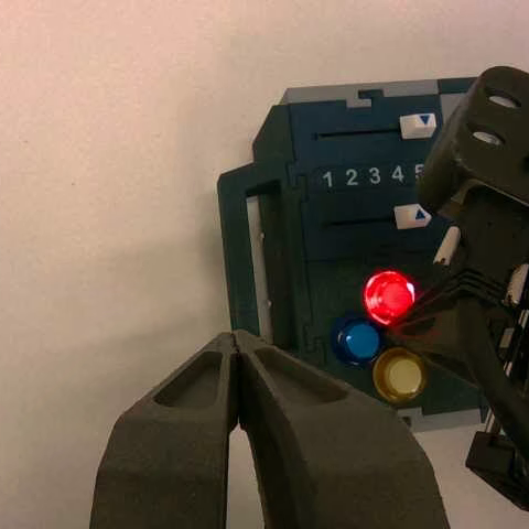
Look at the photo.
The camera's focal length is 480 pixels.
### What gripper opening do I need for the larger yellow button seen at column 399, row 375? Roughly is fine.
30 mm

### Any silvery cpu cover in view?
no

